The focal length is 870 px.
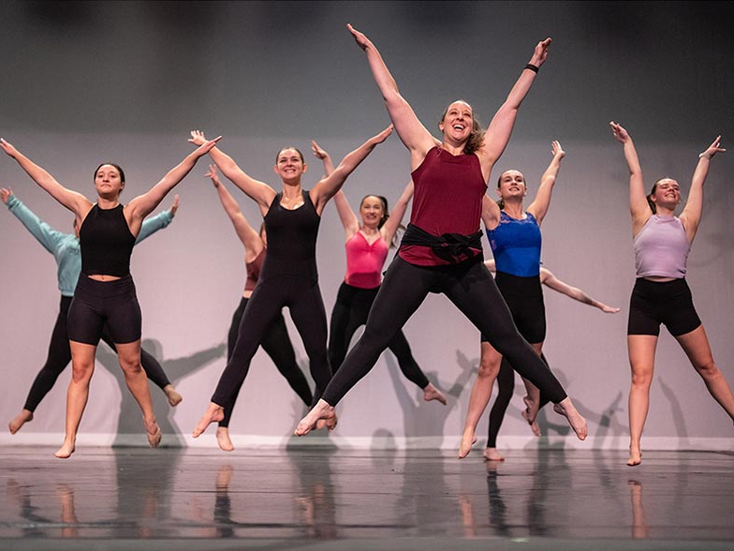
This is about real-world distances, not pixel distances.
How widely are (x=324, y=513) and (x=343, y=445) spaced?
12.3ft

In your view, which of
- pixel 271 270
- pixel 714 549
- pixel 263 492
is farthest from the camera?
pixel 271 270

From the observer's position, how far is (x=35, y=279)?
22.9 ft

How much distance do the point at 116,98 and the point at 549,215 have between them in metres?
3.64

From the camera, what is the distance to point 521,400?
273 inches

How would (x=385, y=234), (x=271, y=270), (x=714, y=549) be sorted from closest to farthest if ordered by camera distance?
(x=714, y=549), (x=271, y=270), (x=385, y=234)

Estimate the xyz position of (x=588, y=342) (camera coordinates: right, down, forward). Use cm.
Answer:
(178, 54, 697)

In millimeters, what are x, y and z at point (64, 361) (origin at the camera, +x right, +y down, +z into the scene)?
(-2129, 602, 6107)

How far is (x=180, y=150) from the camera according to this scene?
7.07 meters

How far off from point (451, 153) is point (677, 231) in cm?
193

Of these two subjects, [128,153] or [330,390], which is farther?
[128,153]

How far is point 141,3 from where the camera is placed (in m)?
7.06

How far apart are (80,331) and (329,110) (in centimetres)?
319

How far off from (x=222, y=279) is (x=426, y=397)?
1.97 m

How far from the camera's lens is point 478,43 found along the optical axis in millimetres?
7087

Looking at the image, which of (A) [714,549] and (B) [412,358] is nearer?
(A) [714,549]

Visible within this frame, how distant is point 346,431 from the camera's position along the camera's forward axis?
686 centimetres

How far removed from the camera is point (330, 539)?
2.59 m

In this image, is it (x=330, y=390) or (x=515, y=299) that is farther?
(x=515, y=299)

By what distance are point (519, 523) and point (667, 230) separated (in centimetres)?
272

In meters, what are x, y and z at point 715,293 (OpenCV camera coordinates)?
(2.81, 0.15, 7.00)

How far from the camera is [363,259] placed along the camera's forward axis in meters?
6.00

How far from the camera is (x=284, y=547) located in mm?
2515
